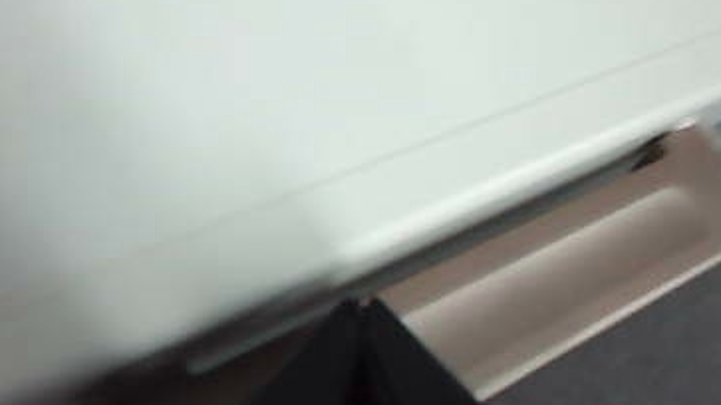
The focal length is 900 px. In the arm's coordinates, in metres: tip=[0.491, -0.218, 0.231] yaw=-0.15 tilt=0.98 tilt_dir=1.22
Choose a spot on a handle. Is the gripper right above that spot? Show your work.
Handle: pixel (584, 269)
Going straight down, the gripper lands at: (352, 384)
Gap right in the picture ~ 0.047 m
Gap up in the picture ~ 0.030 m
Picture right, in the arm's axes = (cos(yaw), sin(yaw)) = (cos(-0.15), sin(-0.15)) = (0.989, -0.149)
Picture up, in the arm's axes = (-sin(yaw), cos(yaw)) = (0.149, 0.989)
Move = gap right * picture right + gap up * picture up = 0.047 * (0.989, -0.149) + 0.030 * (0.149, 0.989) = (0.051, 0.023) m
Goal = tip + move = (0.491, -0.218) + (0.051, 0.023) = (0.542, -0.195) m
Length of the move = sqrt(0.051**2 + 0.023**2) = 0.056 m
Lined up (within 0.02 m)? 0.056 >= 0.02, so no
